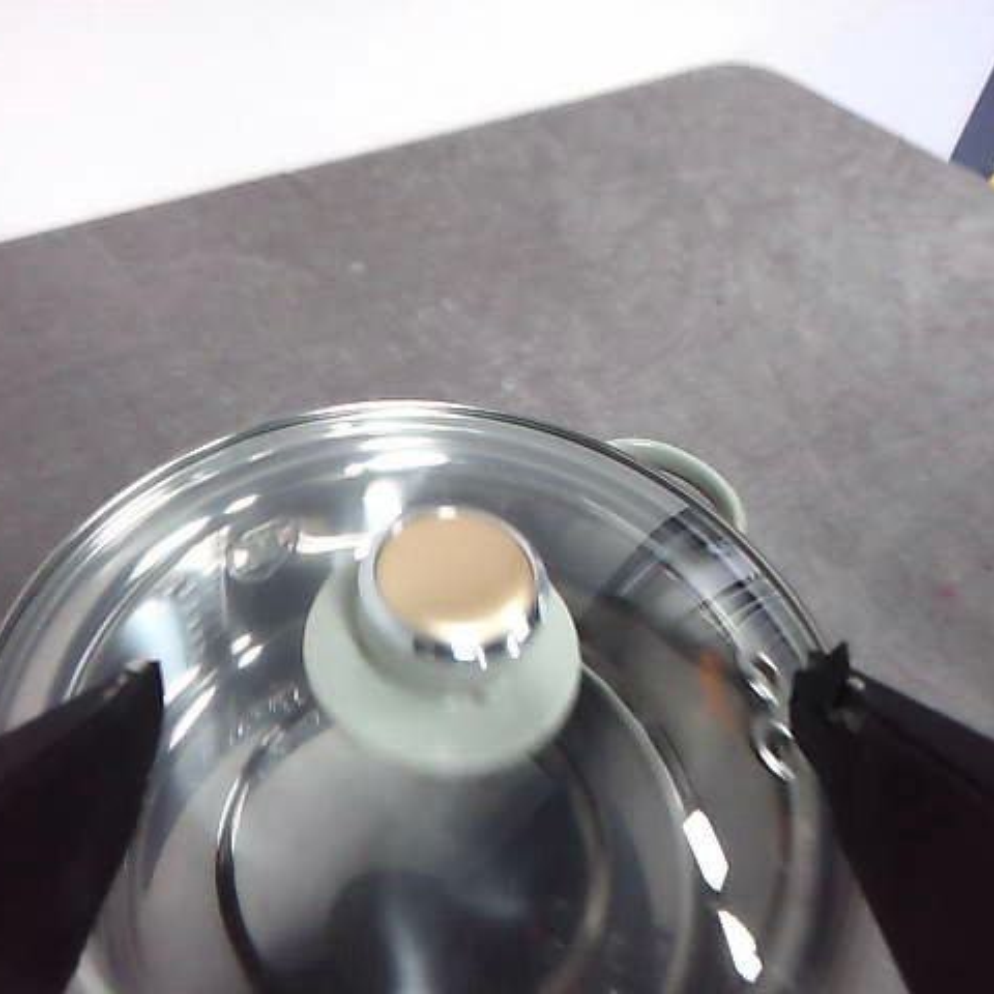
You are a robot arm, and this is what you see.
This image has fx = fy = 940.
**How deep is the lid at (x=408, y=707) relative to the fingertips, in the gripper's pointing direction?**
Close to 8.2cm.

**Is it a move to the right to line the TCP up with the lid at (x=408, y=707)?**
No

